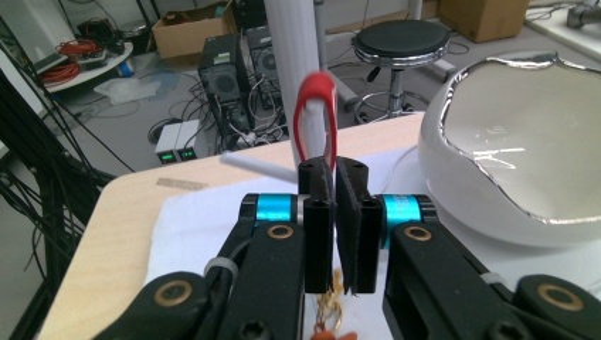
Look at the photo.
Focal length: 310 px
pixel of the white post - (288,64)
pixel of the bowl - (528,142)
